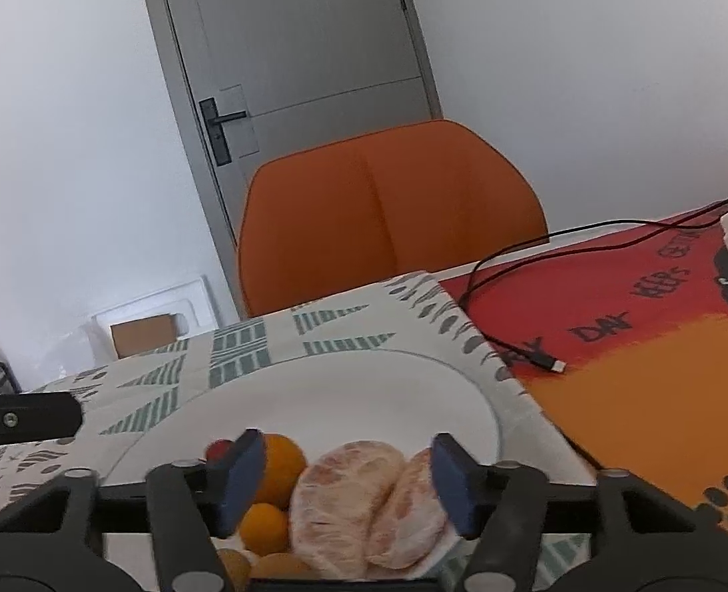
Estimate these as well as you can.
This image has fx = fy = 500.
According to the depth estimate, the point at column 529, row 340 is 0.363 m from the camera.
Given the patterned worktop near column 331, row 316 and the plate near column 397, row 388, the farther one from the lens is the patterned worktop.
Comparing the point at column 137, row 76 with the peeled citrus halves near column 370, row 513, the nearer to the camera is the peeled citrus halves near column 370, row 513.
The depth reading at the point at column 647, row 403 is 0.255 m.
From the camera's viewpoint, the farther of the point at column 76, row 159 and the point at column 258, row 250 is the point at column 76, row 159.
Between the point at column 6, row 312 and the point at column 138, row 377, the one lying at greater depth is the point at column 6, row 312.
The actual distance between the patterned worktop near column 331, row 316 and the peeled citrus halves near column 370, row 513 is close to 0.291 m.
